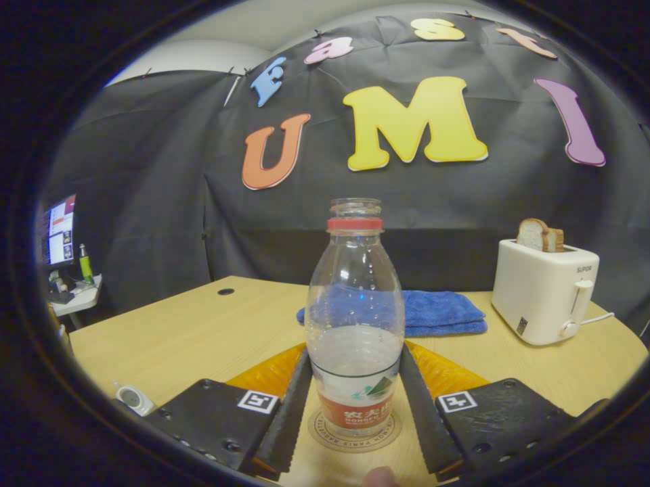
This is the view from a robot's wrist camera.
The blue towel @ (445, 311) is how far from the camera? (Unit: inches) About 12.7 inches
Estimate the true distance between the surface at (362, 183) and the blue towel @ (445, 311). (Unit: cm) About 38.2 centimeters
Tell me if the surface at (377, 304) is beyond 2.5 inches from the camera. Yes
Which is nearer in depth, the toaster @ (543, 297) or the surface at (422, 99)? The toaster @ (543, 297)
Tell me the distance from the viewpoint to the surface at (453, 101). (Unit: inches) About 14.0 inches
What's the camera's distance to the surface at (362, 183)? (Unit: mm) About 517 millimeters
